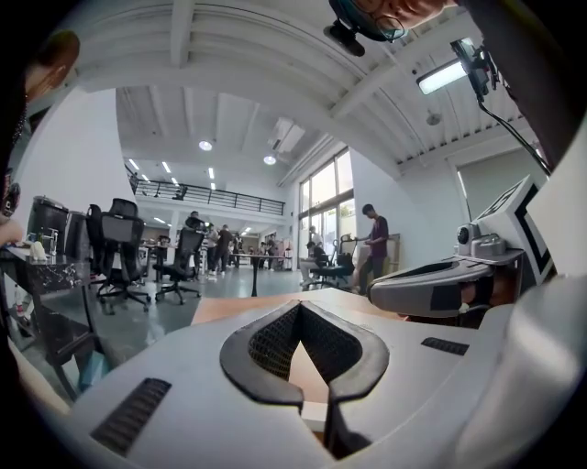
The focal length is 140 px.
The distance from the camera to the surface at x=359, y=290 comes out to 2.3 m.
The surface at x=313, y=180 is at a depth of 5.7 m.
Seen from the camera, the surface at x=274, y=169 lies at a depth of 6.6 m.
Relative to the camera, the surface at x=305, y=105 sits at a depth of 1.3 m.
